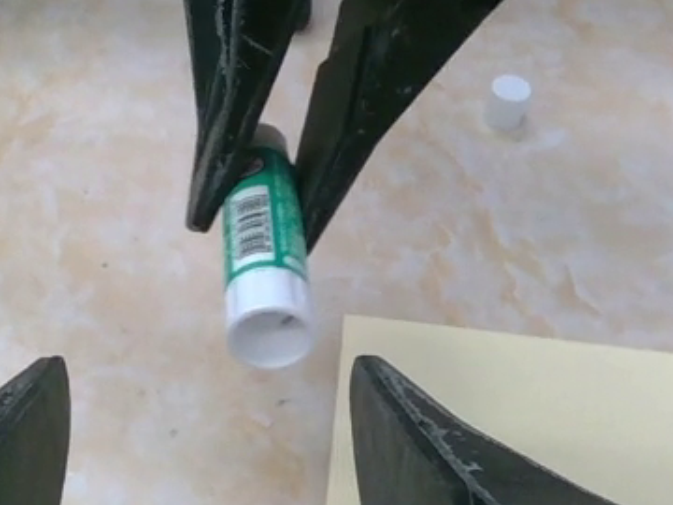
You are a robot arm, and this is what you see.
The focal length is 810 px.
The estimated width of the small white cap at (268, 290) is 0.018 metres.
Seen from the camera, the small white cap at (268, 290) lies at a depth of 0.167 metres.
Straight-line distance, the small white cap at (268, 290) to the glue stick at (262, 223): 0.023 metres.
